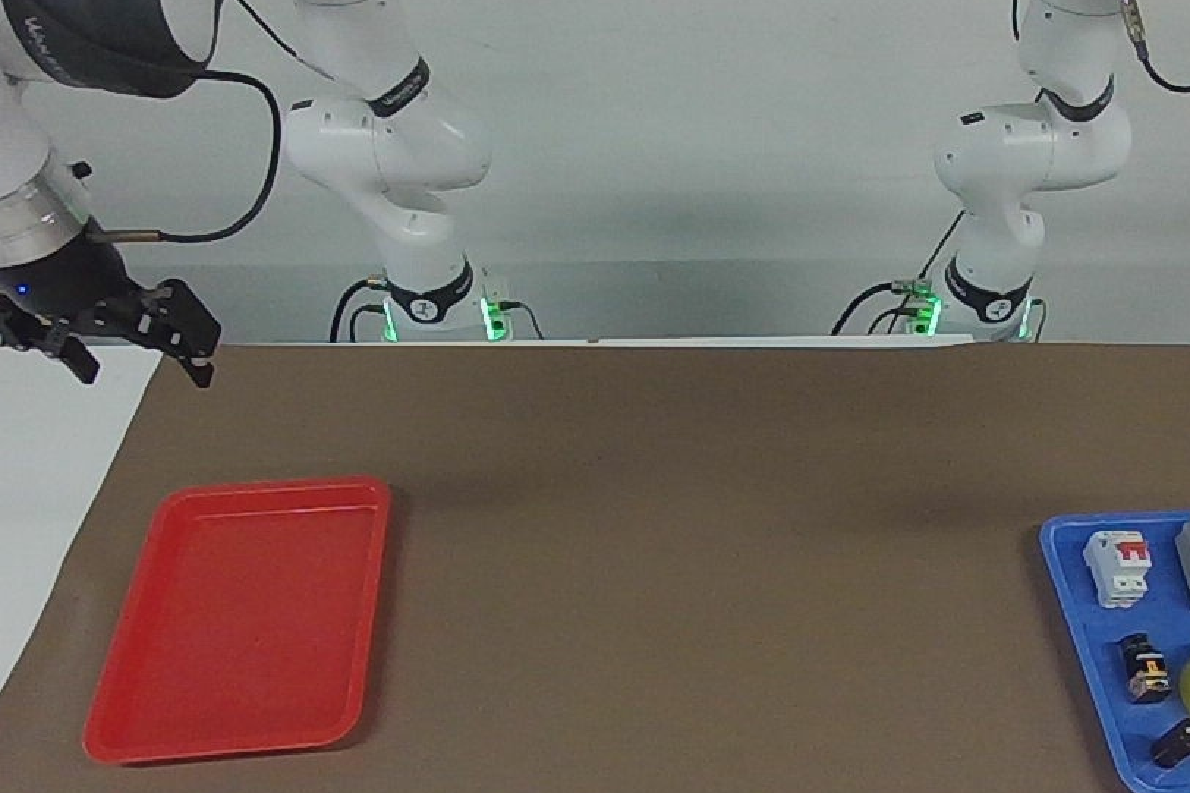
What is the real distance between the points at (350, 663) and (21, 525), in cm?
46.4
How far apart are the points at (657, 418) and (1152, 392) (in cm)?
66.3
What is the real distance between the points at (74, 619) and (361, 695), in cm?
34.7
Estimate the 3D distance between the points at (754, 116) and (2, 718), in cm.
142.3
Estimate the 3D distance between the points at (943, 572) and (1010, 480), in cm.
16.8
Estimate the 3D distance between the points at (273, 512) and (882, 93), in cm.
125.2
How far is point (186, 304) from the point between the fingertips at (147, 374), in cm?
11.1
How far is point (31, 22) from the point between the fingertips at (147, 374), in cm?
28.9
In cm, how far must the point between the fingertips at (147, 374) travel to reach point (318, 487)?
33.7
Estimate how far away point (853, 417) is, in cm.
117.6
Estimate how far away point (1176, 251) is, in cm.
192.5
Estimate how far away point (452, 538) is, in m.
1.052
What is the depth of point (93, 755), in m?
0.867
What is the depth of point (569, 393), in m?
1.191
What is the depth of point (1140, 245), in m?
1.920
